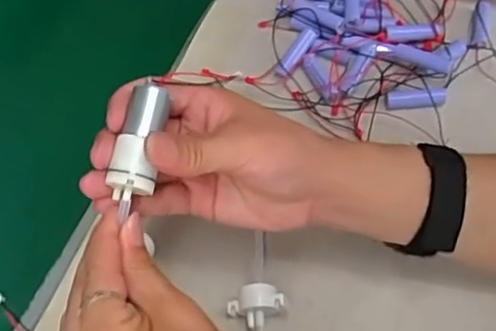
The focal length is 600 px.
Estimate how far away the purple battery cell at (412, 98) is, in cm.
49.9
